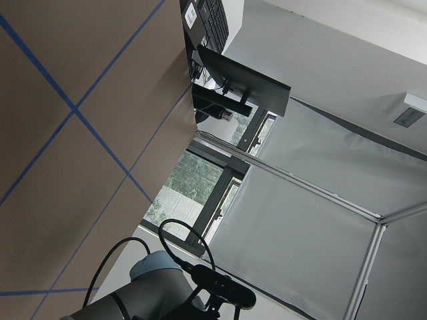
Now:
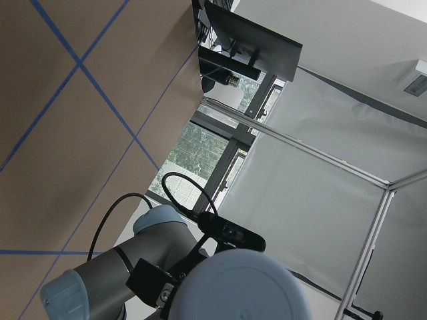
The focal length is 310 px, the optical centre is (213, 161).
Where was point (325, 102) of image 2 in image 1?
[317, 132]
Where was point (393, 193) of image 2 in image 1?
[384, 226]
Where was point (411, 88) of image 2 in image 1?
[401, 119]
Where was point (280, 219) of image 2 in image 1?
[275, 248]
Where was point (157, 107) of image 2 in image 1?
[151, 143]
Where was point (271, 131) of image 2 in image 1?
[263, 164]
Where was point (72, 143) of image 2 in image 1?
[65, 183]
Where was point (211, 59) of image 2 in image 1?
[205, 96]
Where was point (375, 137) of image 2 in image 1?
[368, 167]
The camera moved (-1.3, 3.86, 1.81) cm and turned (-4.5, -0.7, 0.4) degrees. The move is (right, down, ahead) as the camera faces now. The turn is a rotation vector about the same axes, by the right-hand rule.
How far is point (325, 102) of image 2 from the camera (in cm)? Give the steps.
Same point in image 1: (317, 132)
Lens distortion: small
With the camera's turn undone = (317, 132) rotated by (4.5, 0.7, -0.4) degrees = (322, 106)
Shift in y = 106 - 102 = 4 px, too small to triangulate
Depth by eye ≈ 301.1 cm
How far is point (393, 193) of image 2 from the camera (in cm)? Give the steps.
Same point in image 1: (384, 226)
Lens distortion: small
With the camera's turn undone = (384, 226) rotated by (4.5, 0.7, -0.4) degrees = (387, 200)
Shift in y = 200 - 193 = 7 px, too small to triangulate
Depth by eye ≈ 128.8 cm
